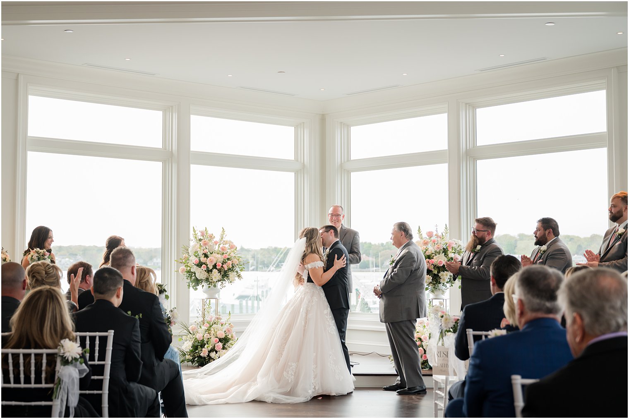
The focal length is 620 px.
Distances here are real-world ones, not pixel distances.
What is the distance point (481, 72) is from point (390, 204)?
7.59 feet

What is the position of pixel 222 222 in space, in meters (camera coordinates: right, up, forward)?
(-1.34, -0.19, 9.05)

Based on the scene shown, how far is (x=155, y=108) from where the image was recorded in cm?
852

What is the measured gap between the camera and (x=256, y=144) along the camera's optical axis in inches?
369

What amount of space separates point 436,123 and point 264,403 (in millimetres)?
4762

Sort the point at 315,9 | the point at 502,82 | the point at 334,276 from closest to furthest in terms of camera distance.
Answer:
the point at 315,9
the point at 334,276
the point at 502,82

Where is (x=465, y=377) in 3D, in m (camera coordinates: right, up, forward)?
(1.05, -1.17, 4.32)

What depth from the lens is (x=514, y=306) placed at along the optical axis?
2.96 meters

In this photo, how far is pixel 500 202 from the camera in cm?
823

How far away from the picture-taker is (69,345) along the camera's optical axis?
300 centimetres

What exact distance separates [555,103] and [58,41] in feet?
19.5

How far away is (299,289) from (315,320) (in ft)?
1.42

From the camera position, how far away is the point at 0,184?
599 cm

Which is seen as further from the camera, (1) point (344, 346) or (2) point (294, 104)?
(2) point (294, 104)

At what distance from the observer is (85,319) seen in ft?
11.8

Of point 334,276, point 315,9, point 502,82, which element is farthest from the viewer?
point 502,82

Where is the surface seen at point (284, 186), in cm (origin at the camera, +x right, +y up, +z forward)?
(-47, 35, 962)

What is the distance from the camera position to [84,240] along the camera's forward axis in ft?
26.6

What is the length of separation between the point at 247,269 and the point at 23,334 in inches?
240

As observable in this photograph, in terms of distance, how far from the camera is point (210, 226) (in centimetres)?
890

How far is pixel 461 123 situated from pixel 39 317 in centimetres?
650

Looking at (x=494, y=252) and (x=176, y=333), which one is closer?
(x=494, y=252)

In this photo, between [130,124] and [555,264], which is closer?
[555,264]
